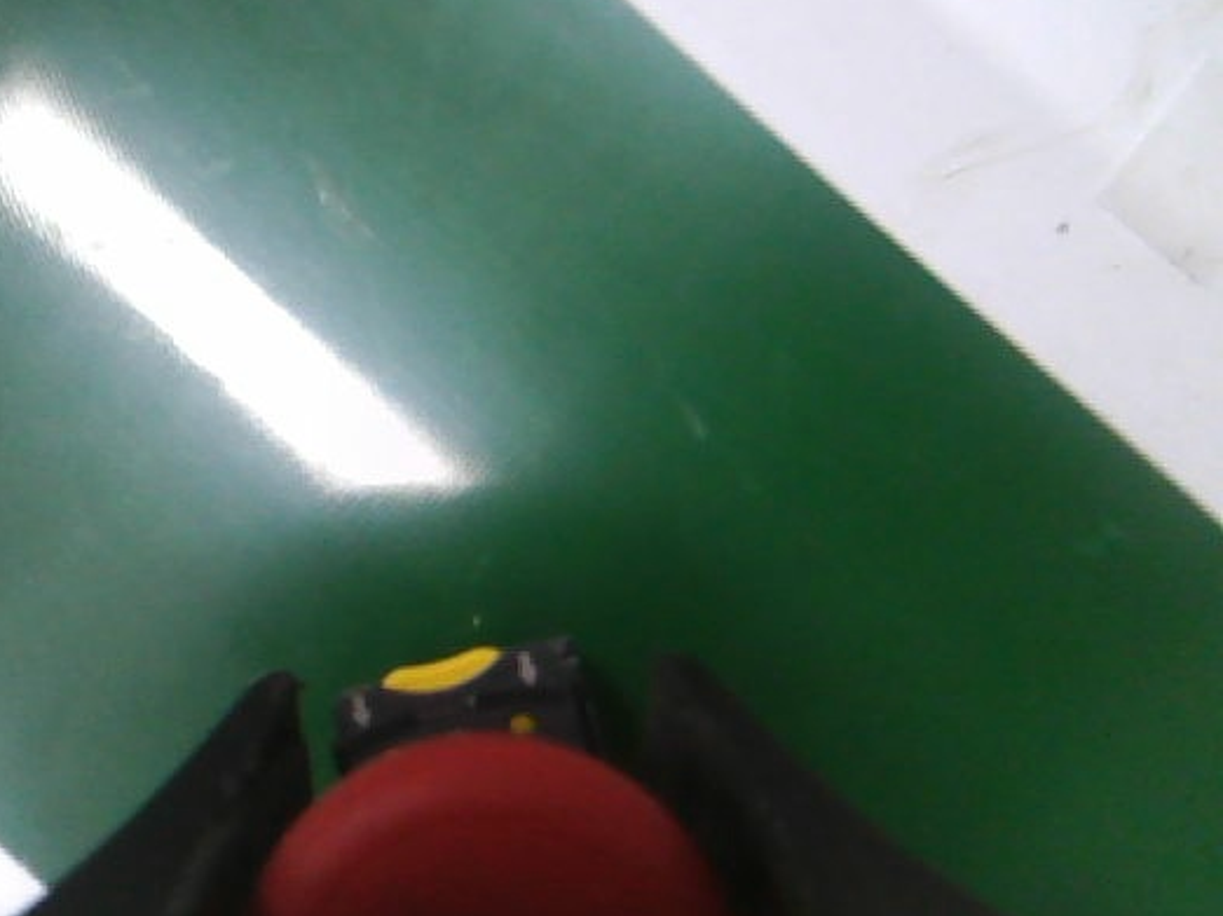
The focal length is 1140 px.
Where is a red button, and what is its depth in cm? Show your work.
Location: (497, 893)
Edges: (261, 883), (713, 883)
Apparent span = 713 - 261 = 452 px
Actual span ≈ 3.5 cm
Depth = focal length × actual span / apparent span = 1140 × 3.5 / 452 = 8.8 cm
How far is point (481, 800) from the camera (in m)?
0.088
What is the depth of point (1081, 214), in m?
0.241
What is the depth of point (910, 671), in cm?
16.6
